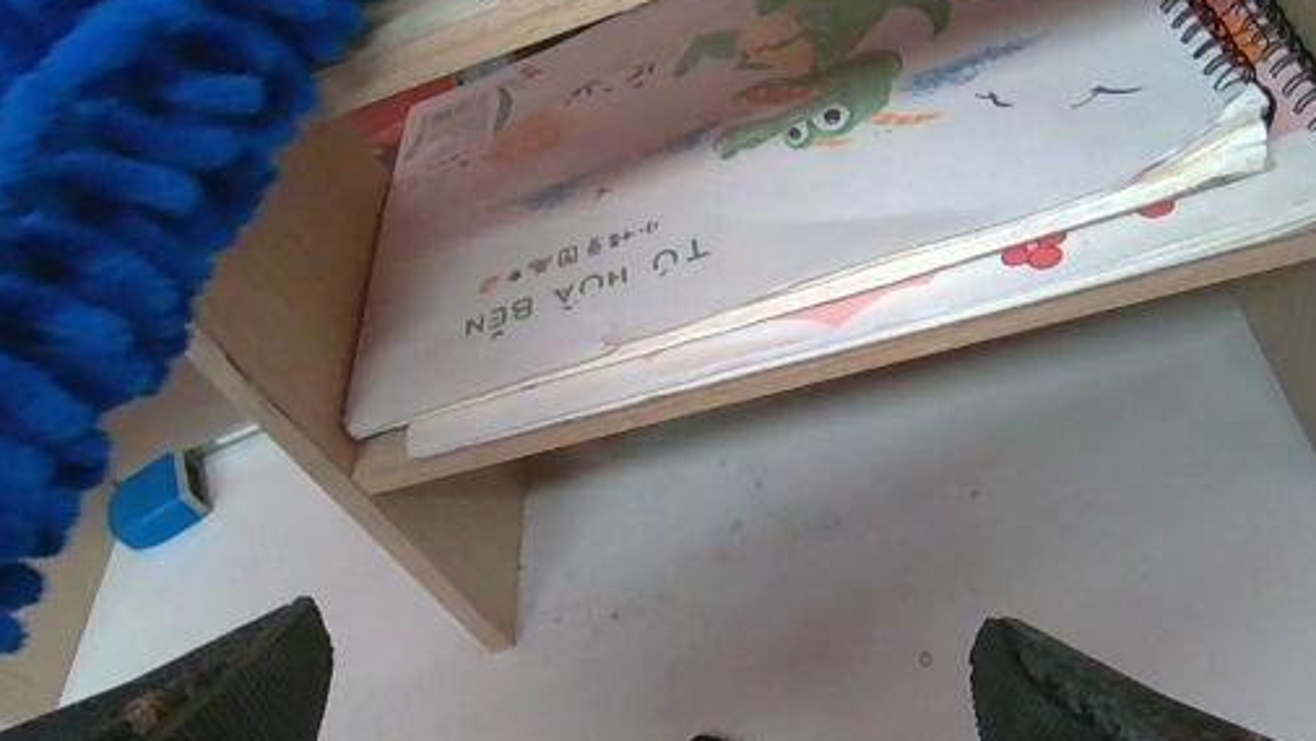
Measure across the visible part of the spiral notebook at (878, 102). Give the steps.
Real size ≈ 28.0 cm
Edges: (378, 257), (1194, 6)
Size in pixels = √((1194 − 378)² + (257 − 6)²) = 854 px
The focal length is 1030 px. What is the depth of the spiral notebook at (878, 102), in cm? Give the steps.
Depth = focal length × real size / size in pixels = 1030 × 28.0 / 854 = 33.8 cm
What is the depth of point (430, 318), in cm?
35.1
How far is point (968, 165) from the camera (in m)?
0.299
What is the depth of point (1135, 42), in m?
0.300
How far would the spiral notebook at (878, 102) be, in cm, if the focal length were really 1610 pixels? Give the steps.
Depth = focal length × real size / size in pixels = 1610 × 28.0 / 854 = 52.8 cm
